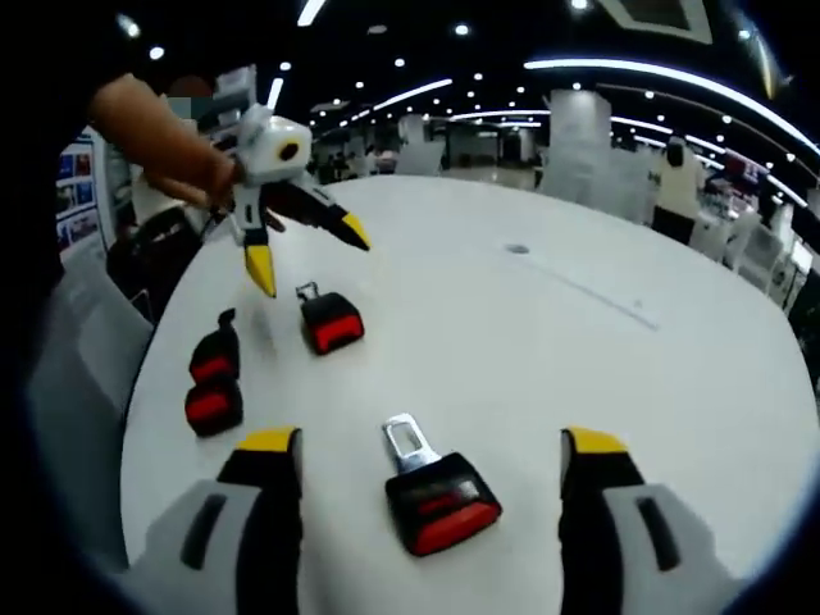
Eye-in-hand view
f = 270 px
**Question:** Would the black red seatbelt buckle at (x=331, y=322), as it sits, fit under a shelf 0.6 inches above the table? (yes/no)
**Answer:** No

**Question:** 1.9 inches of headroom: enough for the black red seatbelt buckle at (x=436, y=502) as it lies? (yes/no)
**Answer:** Yes

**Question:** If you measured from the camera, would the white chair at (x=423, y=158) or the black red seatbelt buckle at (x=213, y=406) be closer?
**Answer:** The black red seatbelt buckle

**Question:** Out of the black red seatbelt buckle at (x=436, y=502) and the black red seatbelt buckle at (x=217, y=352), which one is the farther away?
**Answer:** The black red seatbelt buckle at (x=217, y=352)

